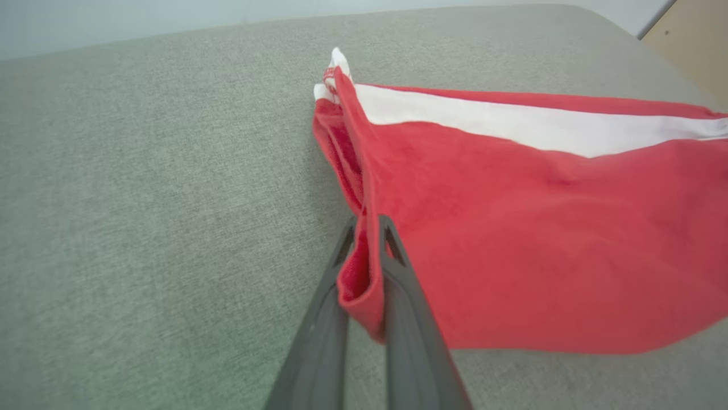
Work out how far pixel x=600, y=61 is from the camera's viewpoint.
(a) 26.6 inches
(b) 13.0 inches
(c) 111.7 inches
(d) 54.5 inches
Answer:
(b)
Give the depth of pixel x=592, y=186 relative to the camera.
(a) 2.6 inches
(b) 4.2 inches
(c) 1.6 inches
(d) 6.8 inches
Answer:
(d)
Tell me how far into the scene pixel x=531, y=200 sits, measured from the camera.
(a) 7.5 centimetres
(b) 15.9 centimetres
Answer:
(b)
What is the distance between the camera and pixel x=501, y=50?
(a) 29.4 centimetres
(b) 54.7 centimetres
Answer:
(a)
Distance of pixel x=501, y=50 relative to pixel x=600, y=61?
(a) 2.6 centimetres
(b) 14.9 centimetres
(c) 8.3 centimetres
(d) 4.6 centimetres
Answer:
(b)
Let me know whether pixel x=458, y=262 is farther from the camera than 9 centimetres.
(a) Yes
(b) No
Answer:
(a)
